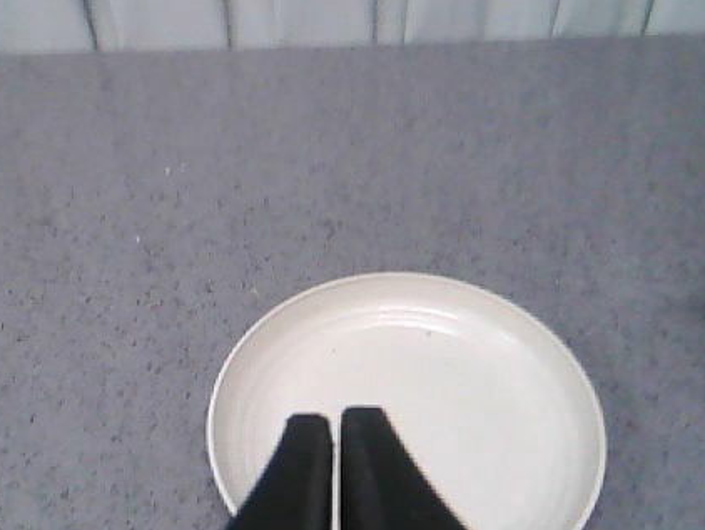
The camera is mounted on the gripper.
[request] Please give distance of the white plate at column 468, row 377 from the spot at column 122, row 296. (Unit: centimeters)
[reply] Just about 21.9 centimeters.
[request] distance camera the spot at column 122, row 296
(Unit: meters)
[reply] That's 0.517 meters.
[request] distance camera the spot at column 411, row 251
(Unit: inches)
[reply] 21.4 inches from the camera.
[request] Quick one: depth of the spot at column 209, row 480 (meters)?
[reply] About 0.425 meters from the camera.
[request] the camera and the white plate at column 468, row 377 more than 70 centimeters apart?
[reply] no
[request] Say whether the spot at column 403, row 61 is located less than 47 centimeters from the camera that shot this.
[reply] no
